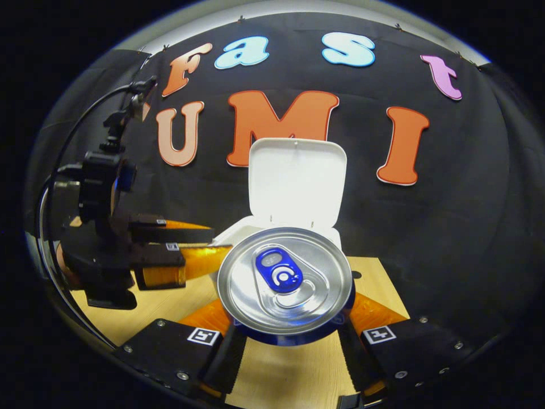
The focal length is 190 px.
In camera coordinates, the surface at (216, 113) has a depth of 541 mm.
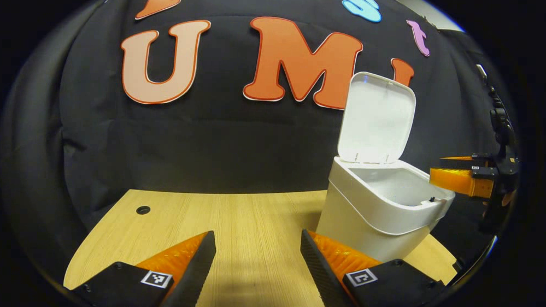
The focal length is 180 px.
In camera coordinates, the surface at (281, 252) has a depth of 403 mm.
